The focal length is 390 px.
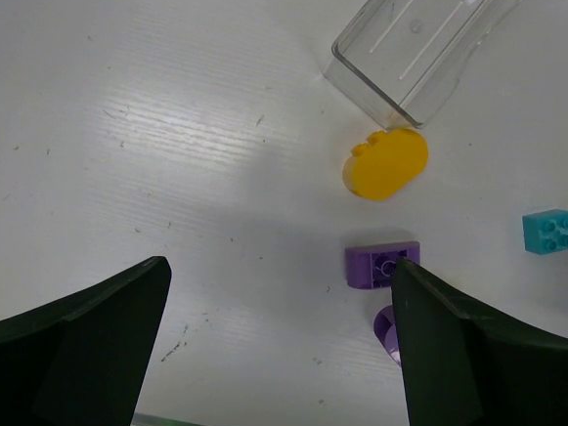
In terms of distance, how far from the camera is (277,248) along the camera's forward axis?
1.052 feet

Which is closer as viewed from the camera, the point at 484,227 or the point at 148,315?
the point at 148,315

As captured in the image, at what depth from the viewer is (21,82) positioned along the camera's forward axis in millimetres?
291

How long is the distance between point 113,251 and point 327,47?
0.775 ft

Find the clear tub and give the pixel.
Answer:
[414,55]

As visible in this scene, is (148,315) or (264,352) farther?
(264,352)

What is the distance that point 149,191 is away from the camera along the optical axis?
0.308 m

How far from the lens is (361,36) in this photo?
304 mm

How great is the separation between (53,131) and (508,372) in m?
0.332

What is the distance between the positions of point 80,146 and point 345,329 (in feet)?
0.870

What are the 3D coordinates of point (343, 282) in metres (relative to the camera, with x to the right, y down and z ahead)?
(0.051, 0.060, 0.328)

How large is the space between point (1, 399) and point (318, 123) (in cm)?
27.6

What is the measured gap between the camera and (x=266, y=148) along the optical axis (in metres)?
0.310

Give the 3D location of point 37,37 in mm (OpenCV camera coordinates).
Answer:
(-184, -131, 288)

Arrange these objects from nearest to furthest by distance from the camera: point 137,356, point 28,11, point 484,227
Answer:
point 137,356 → point 28,11 → point 484,227

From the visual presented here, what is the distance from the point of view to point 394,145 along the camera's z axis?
0.936 ft

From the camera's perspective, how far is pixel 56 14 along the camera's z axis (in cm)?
28.7

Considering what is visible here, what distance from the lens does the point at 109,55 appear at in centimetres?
29.3
